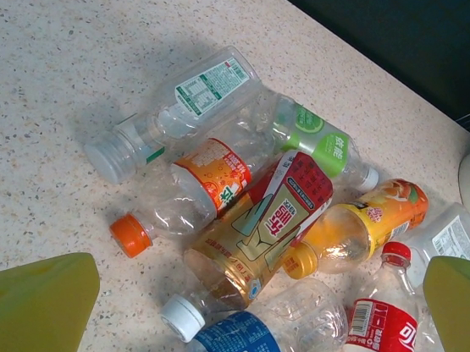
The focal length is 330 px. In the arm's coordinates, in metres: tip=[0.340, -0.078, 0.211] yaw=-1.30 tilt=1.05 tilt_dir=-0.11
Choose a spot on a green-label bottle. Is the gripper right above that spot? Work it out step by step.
Green-label bottle: at (319, 138)
Going straight down, the gripper lands at: (115, 297)
Offset right in the image ≈ 0.159 m
Offset up in the image ≈ 0.154 m
Image right, in the arm's axes = (cos(yaw), sin(yaw)) = (cos(-1.30), sin(-1.30)) = (0.267, -0.964)
Image up, in the arm's axes = (-sin(yaw), cos(yaw)) = (0.964, 0.267)
Move = offset right × image right + offset up × image up = 0.159 × (0.267, -0.964) + 0.154 × (0.964, 0.267) = (0.191, -0.112) m
Goal = tip + move = (0.340, -0.078) + (0.191, -0.112) = (0.531, -0.190) m
Distance to move = √(0.191² + (-0.112)²) = 0.221 m
Lined up (within 0.02 m)? 0.221 ≥ 0.02, so no
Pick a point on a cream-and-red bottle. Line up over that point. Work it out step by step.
Cream-and-red bottle: at (268, 232)
Going straight down, the gripper lands at: (115, 297)
Offset right in the image ≈ 0.092 m
Offset up in the image ≈ 0.048 m
Image right, in the arm's axes = (cos(yaw), sin(yaw)) = (cos(-1.30), sin(-1.30)) = (0.267, -0.964)
Image up, in the arm's axes = (-sin(yaw), cos(yaw)) = (0.964, 0.267)
Move = offset right × image right + offset up × image up = 0.092 × (0.267, -0.964) + 0.048 × (0.964, 0.267) = (0.071, -0.076) m
Goal = tip + move = (0.340, -0.078) + (0.071, -0.076) = (0.411, -0.154) m
Distance to move = √(0.071² + (-0.076)²) = 0.104 m
Lined up to begin with (within 0.02 m)? 0.104 ≥ 0.02, so no
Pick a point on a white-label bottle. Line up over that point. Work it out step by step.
White-label bottle: at (201, 92)
Going straight down, the gripper lands at: (115, 297)
Offset right in the image ≈ 0.027 m
Offset up in the image ≈ 0.158 m
Image right, in the arm's axes = (cos(yaw), sin(yaw)) = (cos(-1.30), sin(-1.30)) = (0.267, -0.964)
Image up, in the arm's axes = (-sin(yaw), cos(yaw)) = (0.964, 0.267)
Move = offset right × image right + offset up × image up = 0.027 × (0.267, -0.964) + 0.158 × (0.964, 0.267) = (0.160, 0.016) m
Goal = tip + move = (0.340, -0.078) + (0.160, 0.016) = (0.500, -0.062) m
Distance to move = √(0.160² + 0.016²) = 0.161 m
Lined up to begin with (within 0.02 m)? 0.161 ≥ 0.02, so no
